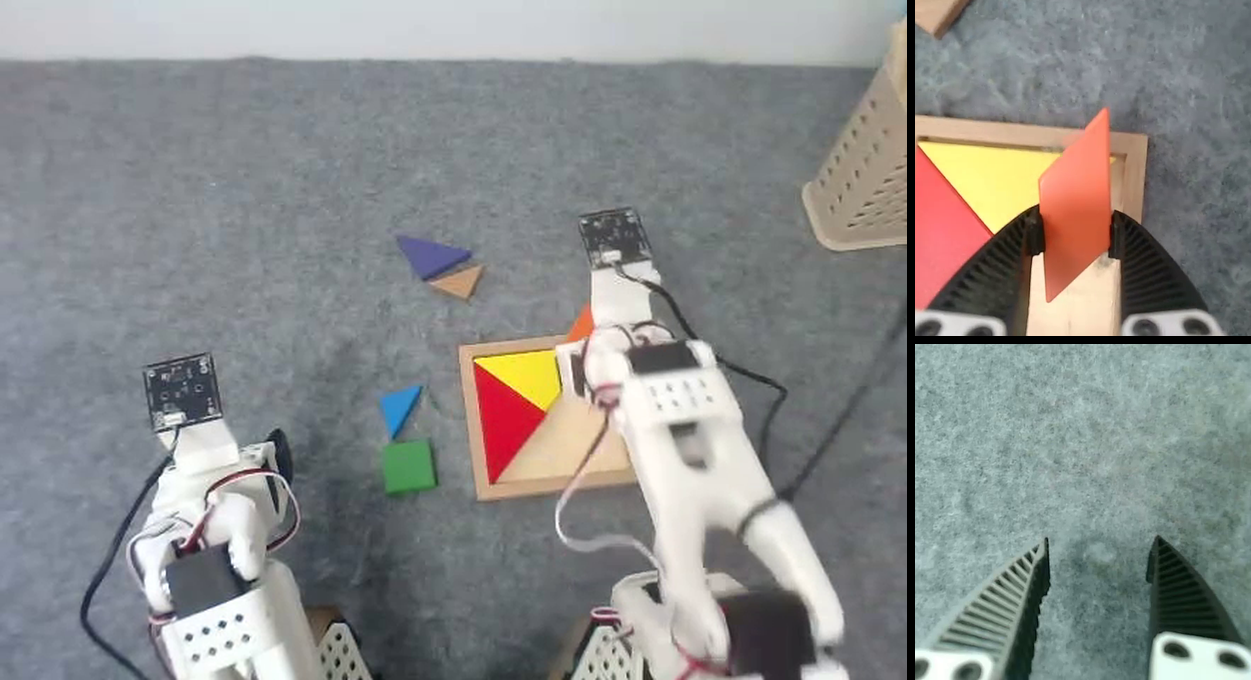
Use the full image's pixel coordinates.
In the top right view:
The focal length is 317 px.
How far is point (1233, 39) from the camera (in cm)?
16.3
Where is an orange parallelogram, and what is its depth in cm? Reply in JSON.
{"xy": [1079, 190], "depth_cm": 11.8}
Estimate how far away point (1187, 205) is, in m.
0.164
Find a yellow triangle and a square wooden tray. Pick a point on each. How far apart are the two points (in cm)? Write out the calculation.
Yellow triangle: pixel (995, 176), depth ≈ 15.7 cm
Square wooden tray: pixel (1023, 128), depth ≈ 16.1 cm
Difference in the image plane ≈ 2.7 cm
Depth difference = 16.1 − 15.7 = 0.4 cm
Distance = √(difference in the image plane² + depth difference²) = √(2.7² + 0.4²) = 2.7 cm
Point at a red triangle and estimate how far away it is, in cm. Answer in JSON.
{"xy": [939, 231], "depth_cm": 15.7}
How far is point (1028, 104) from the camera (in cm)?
16.4
